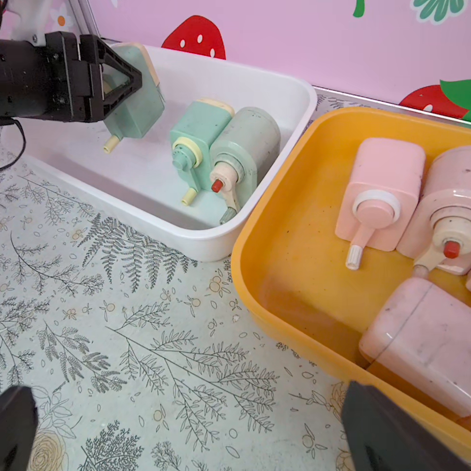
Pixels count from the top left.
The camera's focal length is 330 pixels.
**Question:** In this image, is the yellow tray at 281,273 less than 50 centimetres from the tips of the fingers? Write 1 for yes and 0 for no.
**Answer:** 1

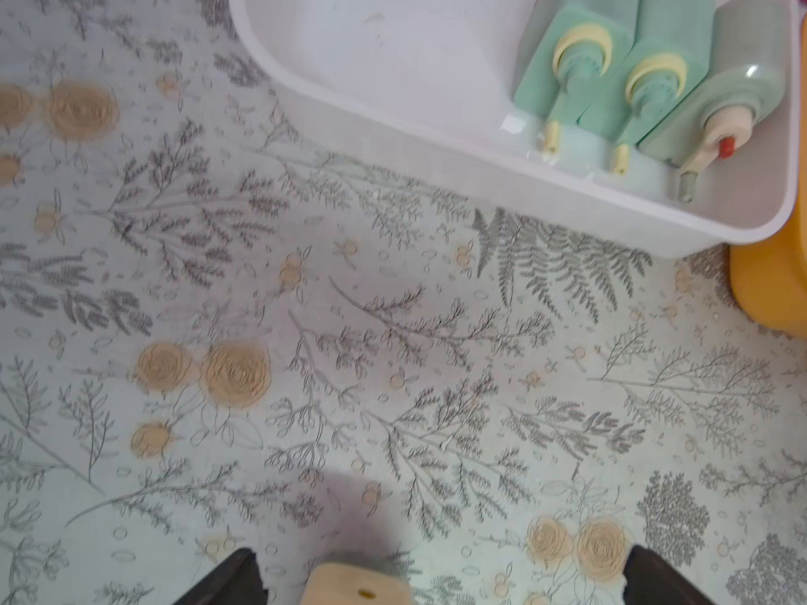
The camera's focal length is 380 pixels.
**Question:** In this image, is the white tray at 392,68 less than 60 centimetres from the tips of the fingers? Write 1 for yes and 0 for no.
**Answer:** 1

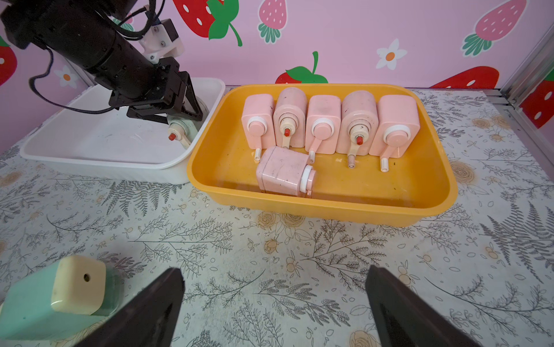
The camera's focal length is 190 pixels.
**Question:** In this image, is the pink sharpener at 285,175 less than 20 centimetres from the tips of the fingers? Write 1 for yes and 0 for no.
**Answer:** 1

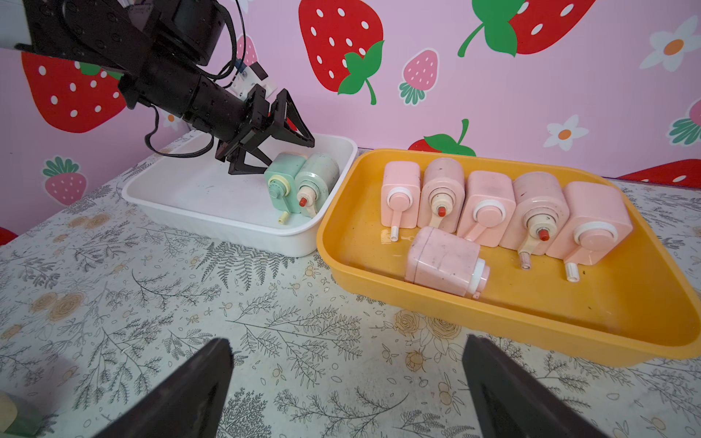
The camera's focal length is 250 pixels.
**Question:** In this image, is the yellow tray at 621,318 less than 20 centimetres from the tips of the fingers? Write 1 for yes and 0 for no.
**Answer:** 0

